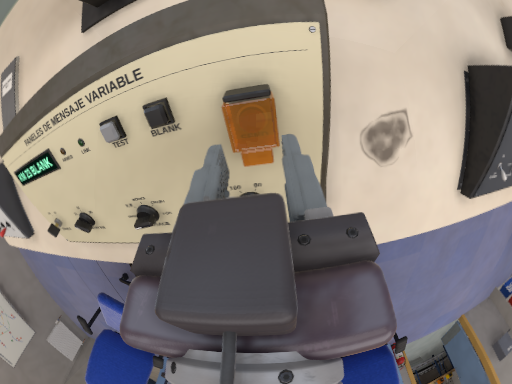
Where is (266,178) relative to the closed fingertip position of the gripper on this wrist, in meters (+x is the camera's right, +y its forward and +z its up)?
(0.014, 0.086, -0.013)

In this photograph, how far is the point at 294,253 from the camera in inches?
2.57

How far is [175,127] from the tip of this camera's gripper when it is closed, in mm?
96

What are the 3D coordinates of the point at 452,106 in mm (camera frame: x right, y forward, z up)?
(387, 247, 168)

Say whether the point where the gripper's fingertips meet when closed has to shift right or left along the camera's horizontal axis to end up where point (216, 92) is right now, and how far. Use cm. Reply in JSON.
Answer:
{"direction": "left", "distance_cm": 3.4}

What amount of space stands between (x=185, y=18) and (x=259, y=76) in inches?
3.46

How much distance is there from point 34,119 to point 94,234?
26.5cm

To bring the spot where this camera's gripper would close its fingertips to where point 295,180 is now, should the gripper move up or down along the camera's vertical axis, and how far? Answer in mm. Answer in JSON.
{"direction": "down", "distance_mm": 23}

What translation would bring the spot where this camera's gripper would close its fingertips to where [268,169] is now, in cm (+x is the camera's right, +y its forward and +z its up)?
(1.6, 7.7, -0.3)

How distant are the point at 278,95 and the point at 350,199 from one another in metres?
0.241

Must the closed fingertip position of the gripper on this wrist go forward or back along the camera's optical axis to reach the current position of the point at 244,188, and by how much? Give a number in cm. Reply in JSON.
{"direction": "forward", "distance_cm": 9.6}

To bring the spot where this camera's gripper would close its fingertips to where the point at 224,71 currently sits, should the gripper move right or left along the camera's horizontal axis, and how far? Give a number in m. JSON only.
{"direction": "left", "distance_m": 0.026}

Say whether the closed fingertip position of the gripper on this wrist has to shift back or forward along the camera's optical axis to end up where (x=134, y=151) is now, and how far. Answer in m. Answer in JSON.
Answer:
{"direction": "forward", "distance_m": 0.053}

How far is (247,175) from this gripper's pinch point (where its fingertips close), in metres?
0.083

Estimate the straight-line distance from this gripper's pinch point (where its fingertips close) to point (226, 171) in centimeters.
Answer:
2.5

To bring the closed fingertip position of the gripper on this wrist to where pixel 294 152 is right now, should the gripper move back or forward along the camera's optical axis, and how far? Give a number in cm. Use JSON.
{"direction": "back", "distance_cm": 3.2}

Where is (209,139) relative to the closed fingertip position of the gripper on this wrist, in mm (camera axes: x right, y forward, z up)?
(-46, 48, 25)

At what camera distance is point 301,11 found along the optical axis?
12.2 cm

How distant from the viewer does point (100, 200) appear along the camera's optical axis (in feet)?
0.869

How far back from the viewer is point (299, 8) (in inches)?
4.74
